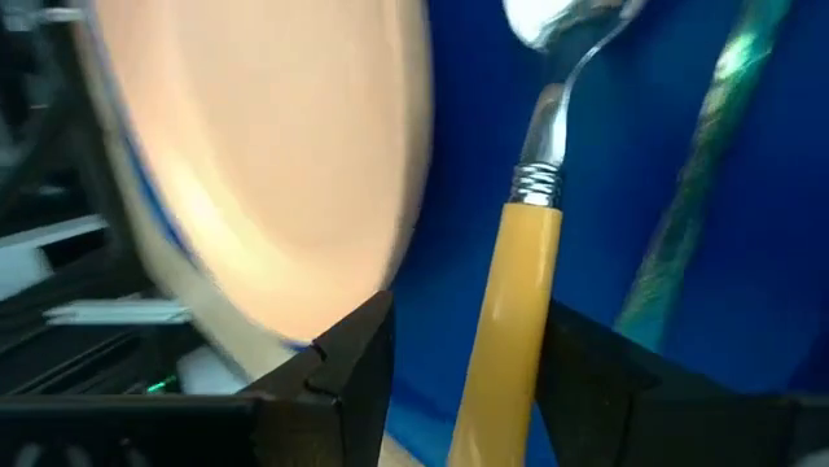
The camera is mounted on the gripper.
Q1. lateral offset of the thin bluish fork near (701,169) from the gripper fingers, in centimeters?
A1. right: 5.6 cm

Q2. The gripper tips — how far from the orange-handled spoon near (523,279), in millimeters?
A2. approximately 27 mm

